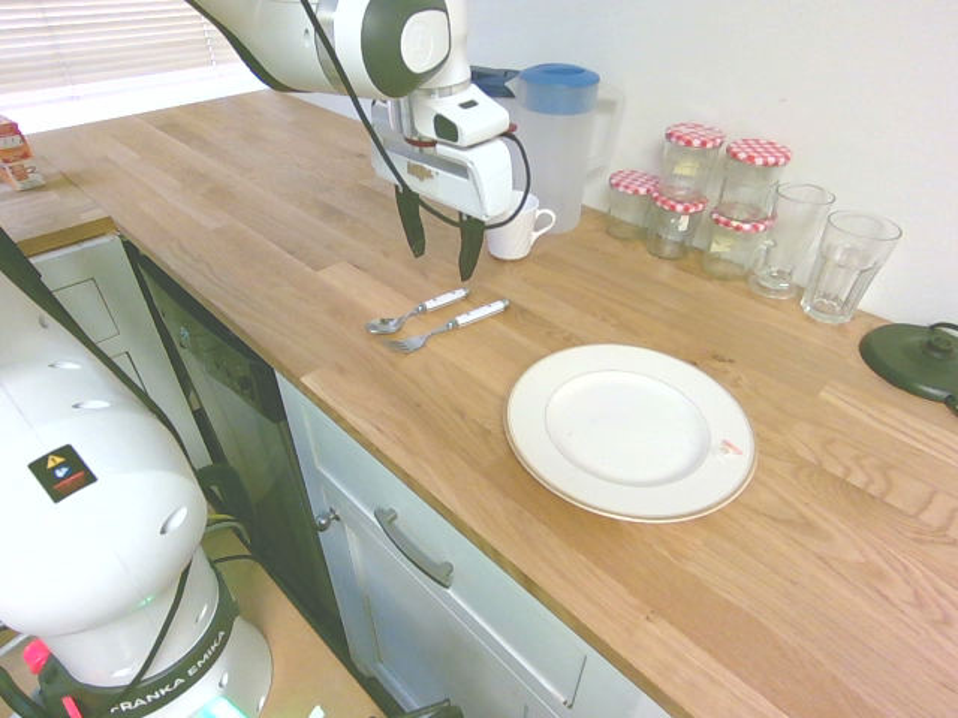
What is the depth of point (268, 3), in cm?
48.4
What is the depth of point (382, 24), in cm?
45.5
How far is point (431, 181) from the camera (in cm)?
64.8
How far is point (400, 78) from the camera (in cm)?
48.4
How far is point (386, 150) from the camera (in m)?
0.679
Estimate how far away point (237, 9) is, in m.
0.464
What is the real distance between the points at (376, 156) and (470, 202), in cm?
15.9
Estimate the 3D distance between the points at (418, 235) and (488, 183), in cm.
17.7
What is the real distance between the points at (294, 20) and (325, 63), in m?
0.040
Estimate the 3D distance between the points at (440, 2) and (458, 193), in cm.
18.2
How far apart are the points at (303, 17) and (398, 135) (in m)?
0.185
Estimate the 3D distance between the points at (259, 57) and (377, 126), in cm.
17.7
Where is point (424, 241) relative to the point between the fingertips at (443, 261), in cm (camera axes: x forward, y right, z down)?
1.8, -2.6, -2.8
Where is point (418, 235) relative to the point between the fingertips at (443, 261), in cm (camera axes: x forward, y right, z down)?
0.6, -3.2, -3.3
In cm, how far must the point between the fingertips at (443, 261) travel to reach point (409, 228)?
5.9
